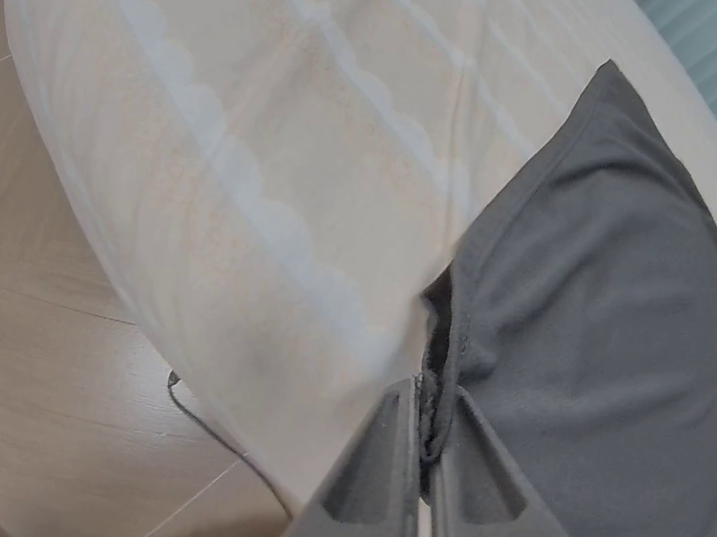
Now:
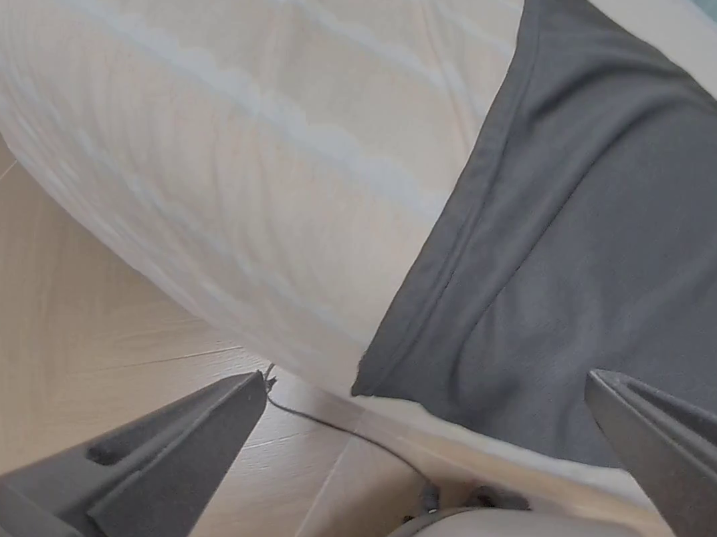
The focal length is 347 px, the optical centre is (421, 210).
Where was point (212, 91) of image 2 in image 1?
[171, 108]
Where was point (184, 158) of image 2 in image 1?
[114, 178]
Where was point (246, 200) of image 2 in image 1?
[161, 259]
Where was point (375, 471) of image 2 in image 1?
[251, 503]
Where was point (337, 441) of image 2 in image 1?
[223, 458]
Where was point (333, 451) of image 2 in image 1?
[216, 467]
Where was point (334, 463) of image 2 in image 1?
[211, 479]
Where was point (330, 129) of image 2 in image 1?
[285, 212]
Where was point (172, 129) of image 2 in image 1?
[113, 137]
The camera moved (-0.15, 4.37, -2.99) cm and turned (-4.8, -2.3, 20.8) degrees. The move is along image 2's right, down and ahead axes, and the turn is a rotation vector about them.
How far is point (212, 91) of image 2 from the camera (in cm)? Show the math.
Same point in image 1: (171, 108)
Lens distortion: too large to triangulate
Depth ≈ 14.3 cm
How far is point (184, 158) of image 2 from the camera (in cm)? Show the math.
Same point in image 1: (114, 178)
Lens distortion: too large to triangulate
Depth ≈ 13.8 cm
